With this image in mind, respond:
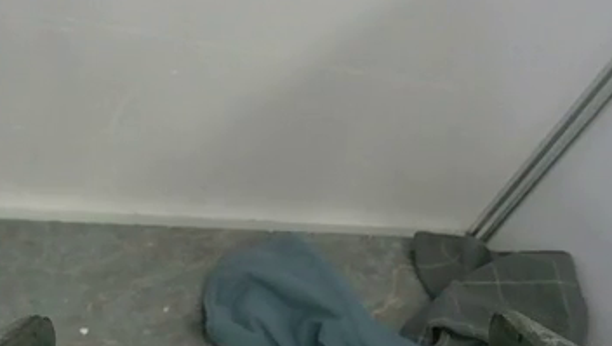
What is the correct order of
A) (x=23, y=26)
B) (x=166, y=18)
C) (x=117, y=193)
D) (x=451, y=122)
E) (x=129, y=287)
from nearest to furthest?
(x=23, y=26) < (x=166, y=18) < (x=129, y=287) < (x=117, y=193) < (x=451, y=122)

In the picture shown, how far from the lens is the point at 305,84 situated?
864 millimetres

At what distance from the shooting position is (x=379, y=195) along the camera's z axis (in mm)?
1060

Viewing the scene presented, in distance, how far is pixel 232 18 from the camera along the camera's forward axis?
767 millimetres

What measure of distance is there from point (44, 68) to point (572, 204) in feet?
2.425

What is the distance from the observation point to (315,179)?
98.5cm

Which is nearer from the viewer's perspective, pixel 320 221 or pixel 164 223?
pixel 164 223

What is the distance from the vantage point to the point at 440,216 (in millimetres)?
1153

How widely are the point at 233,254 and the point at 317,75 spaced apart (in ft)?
0.752

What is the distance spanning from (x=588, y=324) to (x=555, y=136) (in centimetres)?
26.7

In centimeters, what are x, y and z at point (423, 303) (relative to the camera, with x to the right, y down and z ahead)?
(15.6, 17.6, 100.4)

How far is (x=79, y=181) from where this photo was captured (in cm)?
84.3

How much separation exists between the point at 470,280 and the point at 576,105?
28.8 centimetres

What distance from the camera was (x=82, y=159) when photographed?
824mm

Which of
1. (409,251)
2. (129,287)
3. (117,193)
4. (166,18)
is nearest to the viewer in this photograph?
(166,18)

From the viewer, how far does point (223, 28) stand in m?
0.772

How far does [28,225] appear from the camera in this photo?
80.8 centimetres

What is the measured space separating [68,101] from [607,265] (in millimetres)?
729

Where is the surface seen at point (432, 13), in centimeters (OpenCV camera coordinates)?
(13.9, -17.6, 85.8)

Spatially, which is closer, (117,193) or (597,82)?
(117,193)

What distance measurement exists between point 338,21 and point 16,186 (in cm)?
39.2

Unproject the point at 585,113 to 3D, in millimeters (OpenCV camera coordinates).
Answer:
(382, -79, 1057)

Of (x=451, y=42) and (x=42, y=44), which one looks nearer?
(x=42, y=44)
